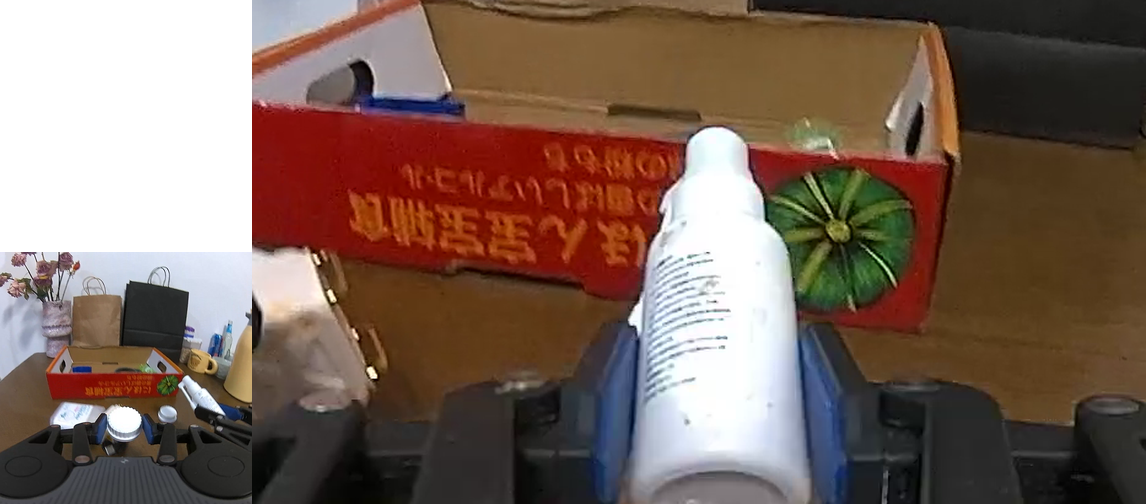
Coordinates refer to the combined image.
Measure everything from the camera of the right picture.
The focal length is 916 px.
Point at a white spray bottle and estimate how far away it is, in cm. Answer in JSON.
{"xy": [718, 346], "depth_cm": 12.7}
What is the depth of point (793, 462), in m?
0.114
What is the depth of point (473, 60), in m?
0.583
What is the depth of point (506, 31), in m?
0.572
